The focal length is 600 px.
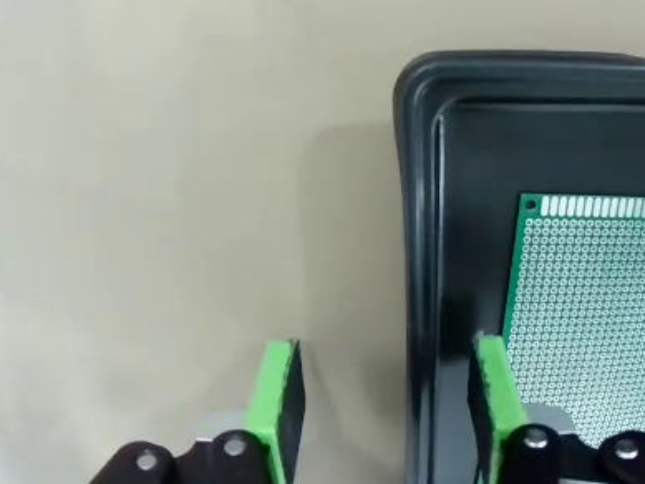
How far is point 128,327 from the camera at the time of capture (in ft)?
0.56

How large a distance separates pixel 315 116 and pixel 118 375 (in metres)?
0.10

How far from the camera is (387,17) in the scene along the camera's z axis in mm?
136

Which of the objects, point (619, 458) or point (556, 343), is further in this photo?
point (556, 343)

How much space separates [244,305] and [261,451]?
0.202 feet

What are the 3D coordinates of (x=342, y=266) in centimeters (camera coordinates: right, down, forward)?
(0.5, 0.7, 16.1)

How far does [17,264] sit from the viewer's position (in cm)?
16.6

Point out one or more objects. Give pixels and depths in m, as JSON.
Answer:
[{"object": "green BCB", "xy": [627, 314], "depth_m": 0.162}]

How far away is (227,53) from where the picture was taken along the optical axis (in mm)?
141

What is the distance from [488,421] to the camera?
4.95 inches

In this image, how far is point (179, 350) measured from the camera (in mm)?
174

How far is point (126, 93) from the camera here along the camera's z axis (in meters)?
0.15

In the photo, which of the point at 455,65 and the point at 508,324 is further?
the point at 508,324

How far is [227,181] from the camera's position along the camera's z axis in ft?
0.50

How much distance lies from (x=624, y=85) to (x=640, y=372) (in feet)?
0.34

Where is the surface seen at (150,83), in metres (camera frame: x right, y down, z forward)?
(-0.045, -0.039, 0.145)

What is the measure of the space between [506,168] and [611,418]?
0.10m
